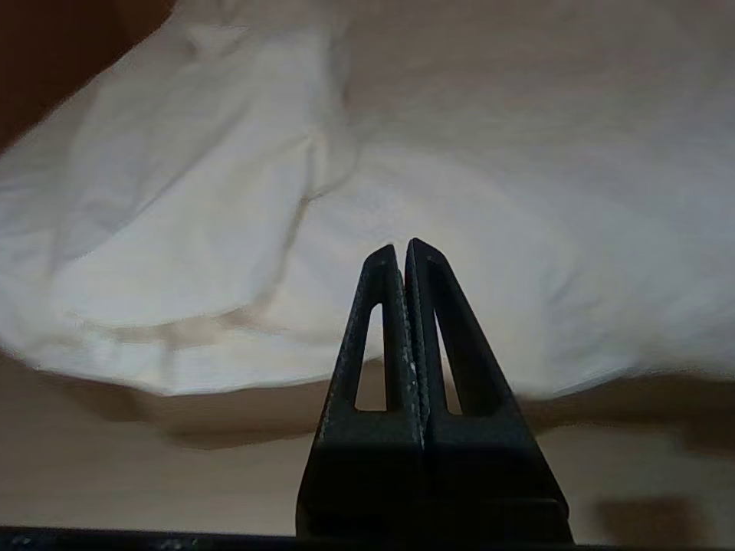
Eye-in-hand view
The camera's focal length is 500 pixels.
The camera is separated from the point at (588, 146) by 57.5 cm.
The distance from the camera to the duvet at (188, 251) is 49.7 cm.
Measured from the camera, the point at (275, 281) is 53.2 cm away.
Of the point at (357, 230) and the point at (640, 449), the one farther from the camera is the point at (640, 449).
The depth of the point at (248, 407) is 88.1 cm.
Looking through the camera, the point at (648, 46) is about 77.7 cm away.
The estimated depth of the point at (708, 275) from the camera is 53.0 cm.
